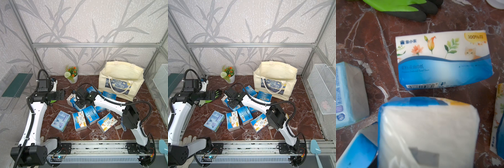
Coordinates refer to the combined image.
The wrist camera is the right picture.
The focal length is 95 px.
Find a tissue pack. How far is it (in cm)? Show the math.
Pixel: (427, 130)
Endpoints: (378, 132), (478, 132)
Size in the image = 478 − 378 = 100 px
Actual size ≈ 6.2 cm
Depth = focal length × actual size ÷ size in the image = 95 × 6.2 ÷ 100 = 5.9 cm
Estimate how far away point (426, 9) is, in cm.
22.3
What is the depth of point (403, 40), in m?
0.132
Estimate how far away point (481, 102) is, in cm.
21.3
